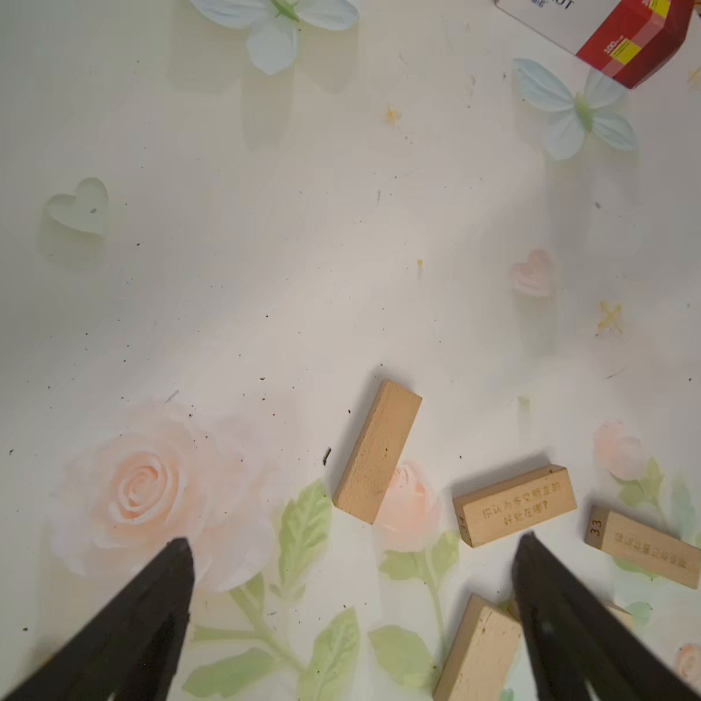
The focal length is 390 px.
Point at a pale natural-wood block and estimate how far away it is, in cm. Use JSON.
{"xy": [621, 536], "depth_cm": 25.5}
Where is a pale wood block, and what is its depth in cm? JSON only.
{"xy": [380, 444], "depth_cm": 23.8}
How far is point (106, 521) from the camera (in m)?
0.216
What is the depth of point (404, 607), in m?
0.238
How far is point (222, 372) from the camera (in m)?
0.239
